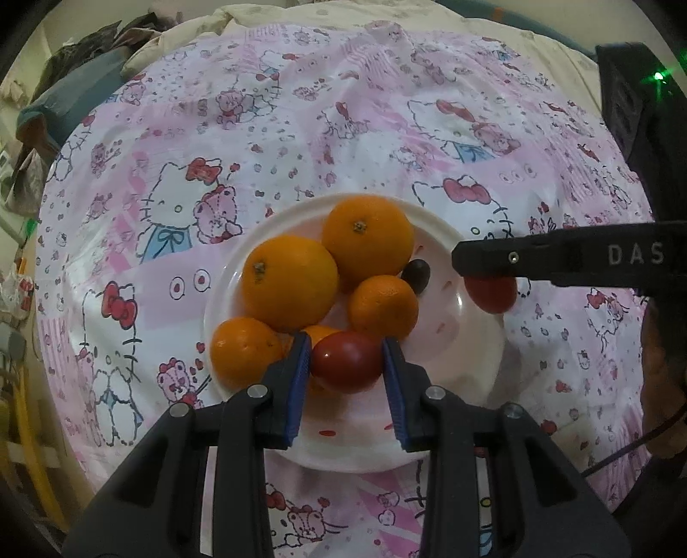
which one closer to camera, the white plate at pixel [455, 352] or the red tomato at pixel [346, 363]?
the red tomato
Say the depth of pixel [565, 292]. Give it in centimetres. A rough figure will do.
18 centimetres
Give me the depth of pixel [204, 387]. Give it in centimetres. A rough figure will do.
15 centimetres
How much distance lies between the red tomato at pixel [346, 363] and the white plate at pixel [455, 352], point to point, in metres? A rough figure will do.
0.10 metres
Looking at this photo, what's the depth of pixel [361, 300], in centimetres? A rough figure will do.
15 centimetres
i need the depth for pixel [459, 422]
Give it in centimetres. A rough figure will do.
6 centimetres
